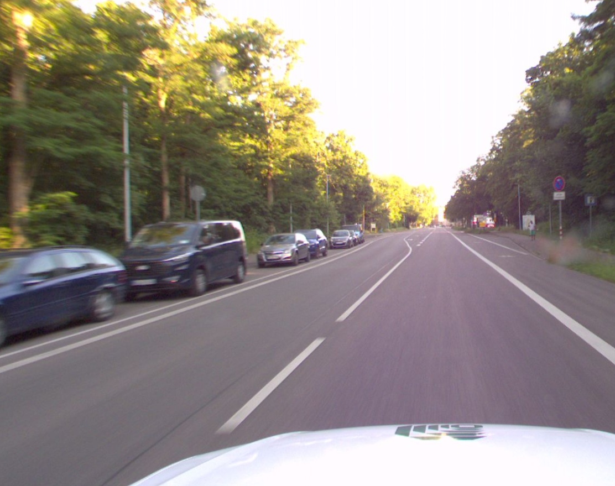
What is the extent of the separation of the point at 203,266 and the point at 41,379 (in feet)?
26.5

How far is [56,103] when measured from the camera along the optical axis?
70.2ft

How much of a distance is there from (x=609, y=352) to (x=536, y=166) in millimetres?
31023

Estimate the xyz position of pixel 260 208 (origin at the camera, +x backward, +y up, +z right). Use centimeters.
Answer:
(-4480, 283, -329)

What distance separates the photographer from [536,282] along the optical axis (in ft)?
44.1

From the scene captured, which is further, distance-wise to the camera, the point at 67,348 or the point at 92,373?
the point at 67,348

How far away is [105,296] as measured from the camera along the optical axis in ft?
37.5

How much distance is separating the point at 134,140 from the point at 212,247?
53.2 ft

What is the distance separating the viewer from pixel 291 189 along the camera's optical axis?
4643 cm

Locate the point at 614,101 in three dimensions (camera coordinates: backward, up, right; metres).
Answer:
(-27.27, 7.98, 17.42)

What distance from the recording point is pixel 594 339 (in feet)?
21.3

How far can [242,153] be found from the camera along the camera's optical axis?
163ft

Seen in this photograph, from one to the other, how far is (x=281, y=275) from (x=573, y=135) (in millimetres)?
20391

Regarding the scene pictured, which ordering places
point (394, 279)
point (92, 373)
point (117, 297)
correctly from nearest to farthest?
point (92, 373) < point (117, 297) < point (394, 279)

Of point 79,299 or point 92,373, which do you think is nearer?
point 92,373

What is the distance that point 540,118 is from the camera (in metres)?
32.2

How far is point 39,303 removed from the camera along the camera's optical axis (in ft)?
32.1

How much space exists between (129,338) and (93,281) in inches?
93.5

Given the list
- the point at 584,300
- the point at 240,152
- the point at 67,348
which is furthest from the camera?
the point at 240,152

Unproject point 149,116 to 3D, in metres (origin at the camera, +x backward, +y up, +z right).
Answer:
(-30.44, 6.58, -7.84)

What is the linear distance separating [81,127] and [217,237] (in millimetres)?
8221

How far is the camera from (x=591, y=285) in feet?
41.1

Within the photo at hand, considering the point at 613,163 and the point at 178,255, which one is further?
the point at 613,163
